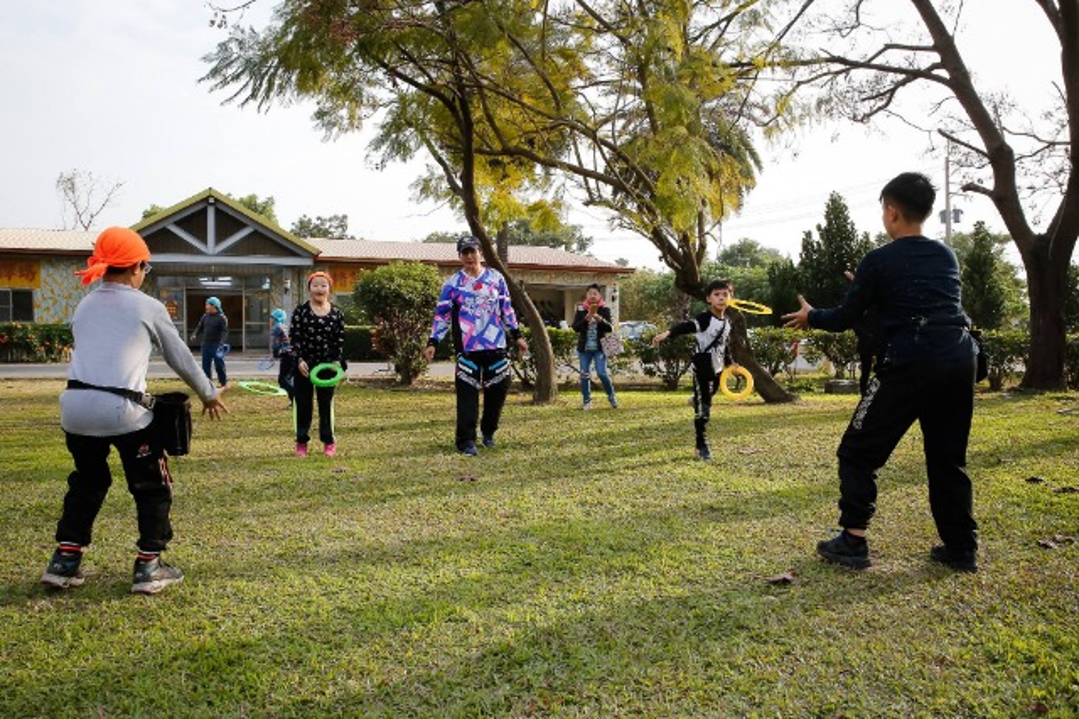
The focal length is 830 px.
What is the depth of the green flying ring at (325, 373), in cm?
754.9
